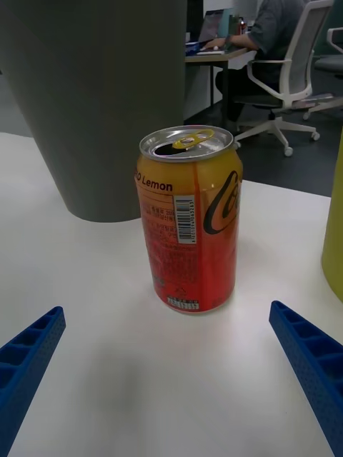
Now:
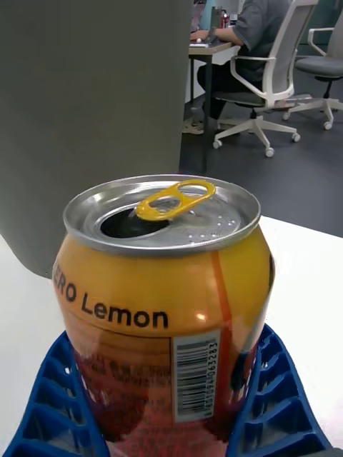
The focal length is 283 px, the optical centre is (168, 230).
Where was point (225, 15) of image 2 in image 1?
[242, 22]
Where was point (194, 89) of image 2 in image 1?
[214, 95]
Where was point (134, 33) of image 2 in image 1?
[148, 53]
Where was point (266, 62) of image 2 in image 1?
[282, 64]
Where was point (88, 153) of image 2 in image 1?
[121, 129]
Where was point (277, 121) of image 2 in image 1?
[296, 121]
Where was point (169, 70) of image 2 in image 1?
[172, 74]
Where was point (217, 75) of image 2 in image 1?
[234, 79]
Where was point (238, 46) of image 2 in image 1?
[254, 51]
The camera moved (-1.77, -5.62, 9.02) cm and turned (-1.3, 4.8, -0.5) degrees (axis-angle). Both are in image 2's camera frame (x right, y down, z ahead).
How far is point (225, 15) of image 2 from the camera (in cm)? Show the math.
In image 1: (242, 22)
Lens distortion: too large to triangulate
Depth ~ 199.2 cm
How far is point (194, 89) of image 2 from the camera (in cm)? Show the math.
In image 1: (214, 95)
Lens distortion: small
Corrected for the turn = (214, 95) rotated by (1.3, -4.8, 0.5) degrees = (192, 89)
Parallax in x = 192 - 194 = -2 px, too small to triangulate
Depth ~ 289.6 cm
